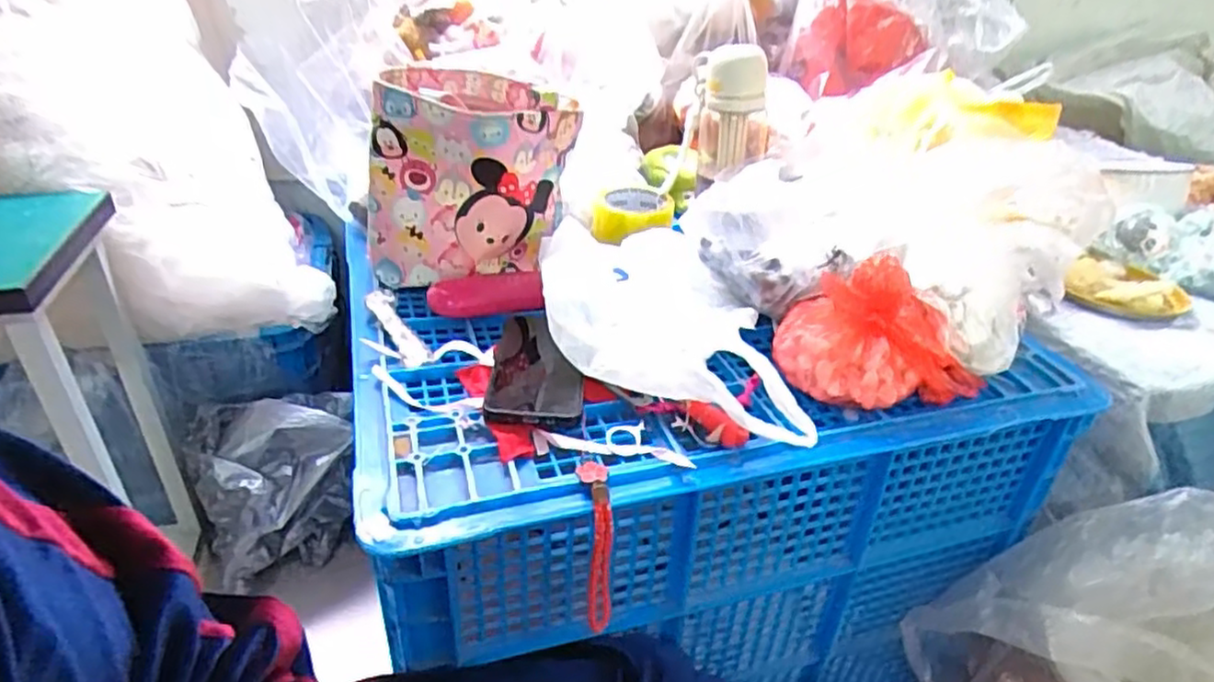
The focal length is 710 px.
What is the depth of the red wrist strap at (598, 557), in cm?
52.8
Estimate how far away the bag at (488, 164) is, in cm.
76.6
